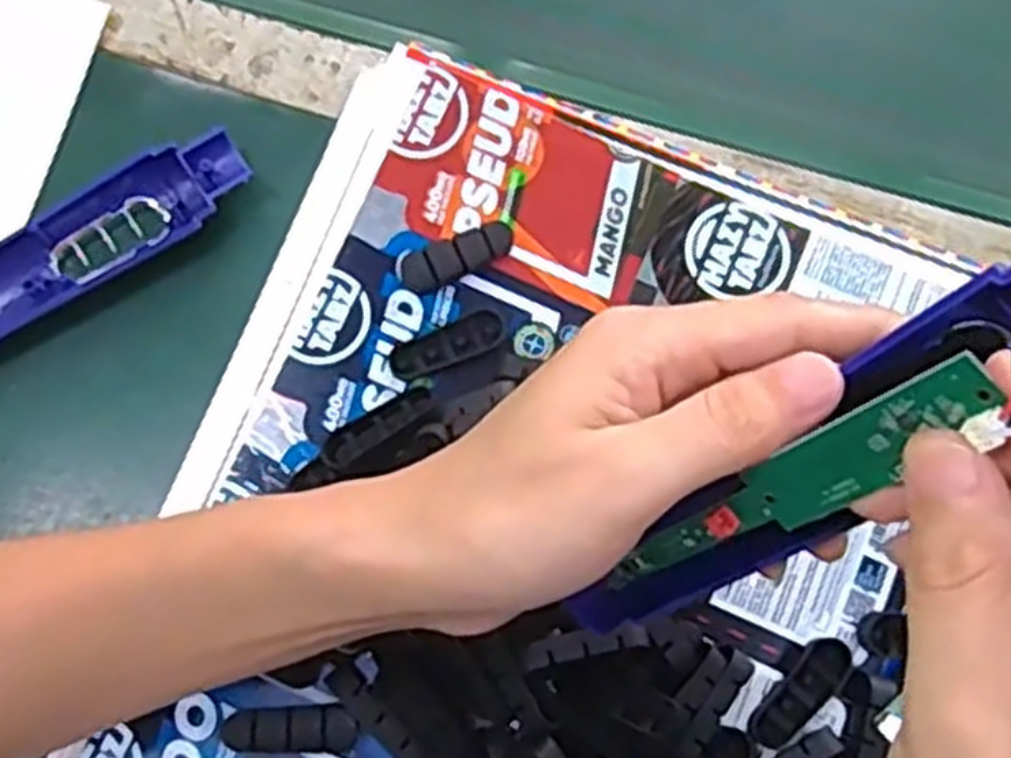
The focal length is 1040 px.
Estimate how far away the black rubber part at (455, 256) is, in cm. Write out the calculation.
Endpoints: (399, 281), (513, 228)
Real size ≈ 5.1 cm
Size in the image = √((513 − 399)² + (281 − 228)²) = 126 px
Distance = focal length × real size ÷ size in the image = 1040 × 5.1 ÷ 126 = 42.1 cm
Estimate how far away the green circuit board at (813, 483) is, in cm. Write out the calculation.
Endpoints: (617, 581), (1002, 387)
Real size ≈ 10.8 cm
Size in the image = √((1002 − 617)² + (581 − 387)²) = 431 px
Distance = focal length × real size ÷ size in the image = 1040 × 10.8 ÷ 431 = 26.1 cm
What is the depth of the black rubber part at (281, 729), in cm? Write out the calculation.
Endpoints: (220, 730), (359, 731)
Real size ≈ 5.0 cm
Size in the image = √((359 − 220)² + (731 − 730)²) = 139 px
Distance = focal length × real size ÷ size in the image = 1040 × 5.0 ÷ 139 = 37.4 cm
